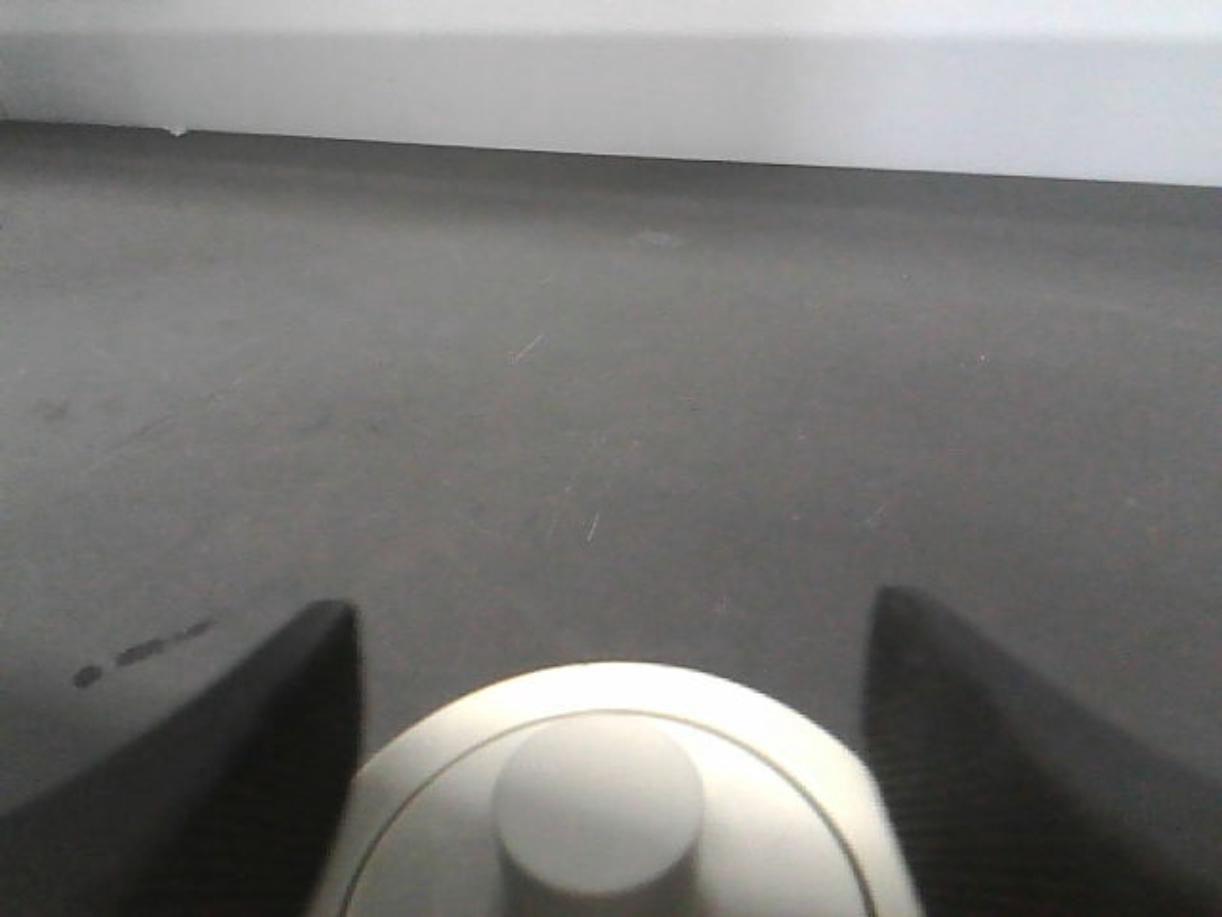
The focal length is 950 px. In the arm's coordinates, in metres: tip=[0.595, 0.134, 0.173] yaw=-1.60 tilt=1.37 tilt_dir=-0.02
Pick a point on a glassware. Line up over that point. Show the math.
Glassware: at (602, 805)
Spot straight below the gripper: (613, 683)
Error right in the picture ≈ -0.001 m
Error up in the picture ≈ -0.025 m
Picture right, in the arm's axes = (cos(yaw), sin(yaw)) = (cos(-1.60), sin(-1.60)) = (-0.029, -1.000)
Picture up, in the arm's axes = (-sin(yaw), cos(yaw)) = (1.000, -0.029)
Move = error right × picture right + error up × picture up = -0.001 × (-0.029, -1.000) + (-0.025) × (1.000, -0.029) = (-0.025, 0.002) m
Target = tip + move = (0.595, 0.134) + (-0.025, 0.002) = (0.570, 0.136) m
Distance to move = √((-0.025)² + 0.002²) = 0.025 m
Lined up to begin with (within 0.02 m)? 0.025 ≥ 0.02, so no
